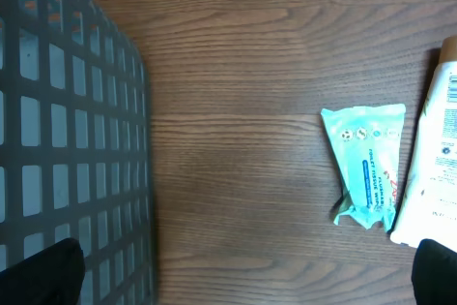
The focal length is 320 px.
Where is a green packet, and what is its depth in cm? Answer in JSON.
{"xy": [362, 128], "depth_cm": 31.5}
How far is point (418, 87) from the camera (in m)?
0.335
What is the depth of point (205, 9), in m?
0.374
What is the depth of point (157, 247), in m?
0.375
